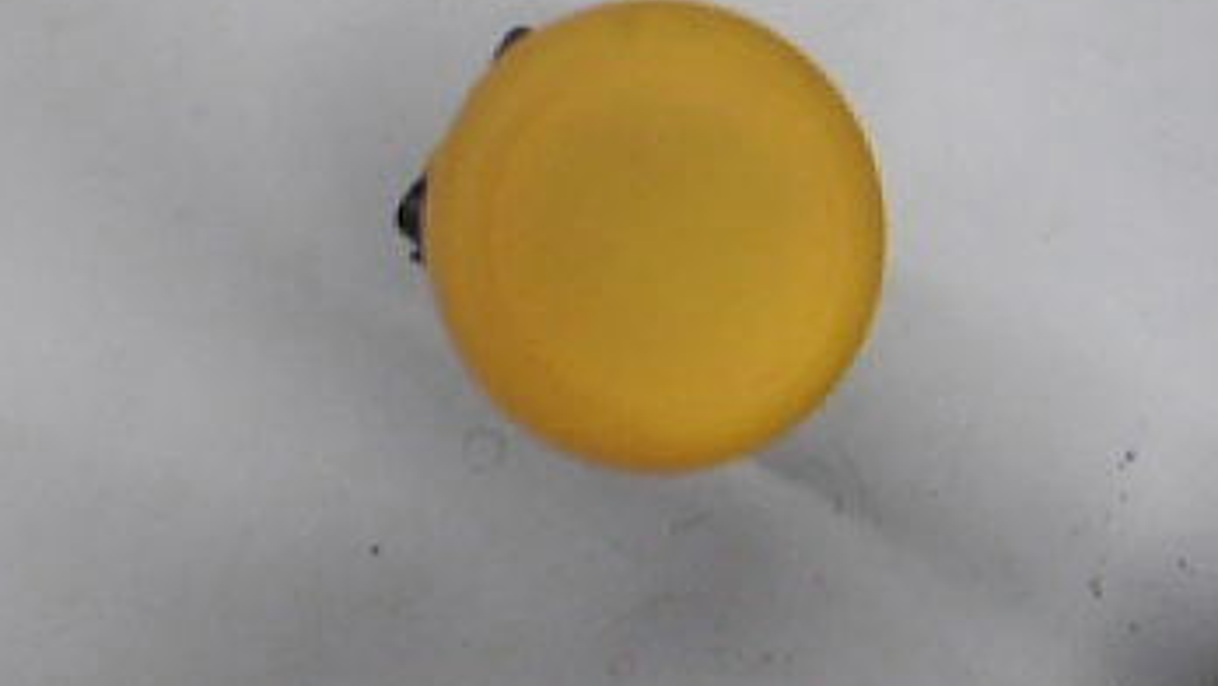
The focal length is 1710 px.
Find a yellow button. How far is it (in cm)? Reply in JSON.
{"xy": [656, 218], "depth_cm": 14.0}
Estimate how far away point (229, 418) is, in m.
0.210
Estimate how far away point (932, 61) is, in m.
0.219
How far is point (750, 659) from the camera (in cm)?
22.3
